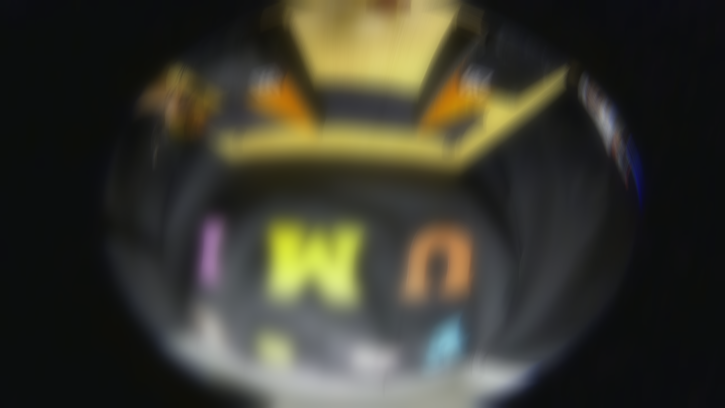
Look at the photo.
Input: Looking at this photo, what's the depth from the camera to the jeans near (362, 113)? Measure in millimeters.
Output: Estimated at 461 millimetres.
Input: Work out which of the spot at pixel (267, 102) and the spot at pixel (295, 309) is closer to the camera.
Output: That would be the spot at pixel (267, 102).
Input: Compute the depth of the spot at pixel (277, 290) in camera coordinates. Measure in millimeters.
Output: Estimated at 518 millimetres.
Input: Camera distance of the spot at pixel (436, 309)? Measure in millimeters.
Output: Roughly 571 millimetres.
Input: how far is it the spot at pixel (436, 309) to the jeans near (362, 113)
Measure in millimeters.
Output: I'd say 853 millimetres.
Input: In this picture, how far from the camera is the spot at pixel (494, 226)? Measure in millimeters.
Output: Close to 630 millimetres.
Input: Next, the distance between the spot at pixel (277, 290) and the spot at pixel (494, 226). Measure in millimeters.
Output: Approximately 912 millimetres.
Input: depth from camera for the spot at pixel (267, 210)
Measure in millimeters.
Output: I'd estimate 595 millimetres.
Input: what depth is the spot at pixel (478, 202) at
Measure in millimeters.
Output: 659 millimetres.
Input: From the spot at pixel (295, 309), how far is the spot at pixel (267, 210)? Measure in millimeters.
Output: Approximately 426 millimetres.
